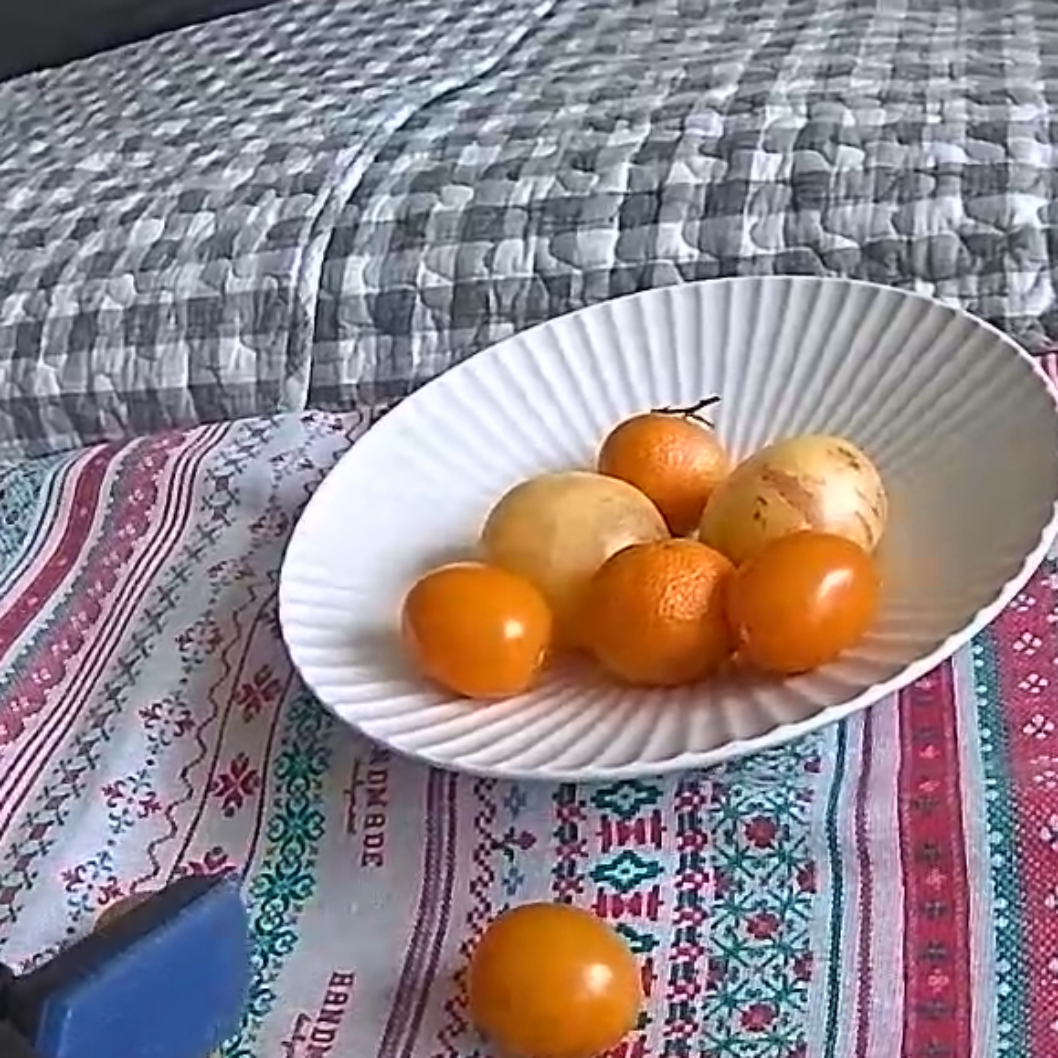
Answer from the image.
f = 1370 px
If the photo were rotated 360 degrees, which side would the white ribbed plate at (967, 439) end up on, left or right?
Right.
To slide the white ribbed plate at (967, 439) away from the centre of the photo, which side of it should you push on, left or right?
Left.
